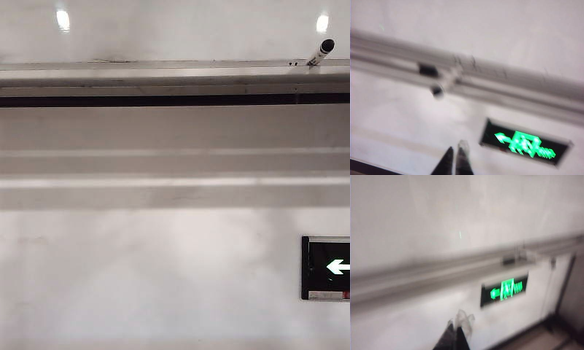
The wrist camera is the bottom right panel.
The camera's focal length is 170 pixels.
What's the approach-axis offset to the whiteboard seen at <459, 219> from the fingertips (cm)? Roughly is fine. 29 centimetres along the approach axis.
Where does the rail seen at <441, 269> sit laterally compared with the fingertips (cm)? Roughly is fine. Close to 6 centimetres left.
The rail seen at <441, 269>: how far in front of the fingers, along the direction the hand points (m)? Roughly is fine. 0.27 metres along the approach axis.
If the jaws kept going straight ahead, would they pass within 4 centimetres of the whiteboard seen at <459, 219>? yes
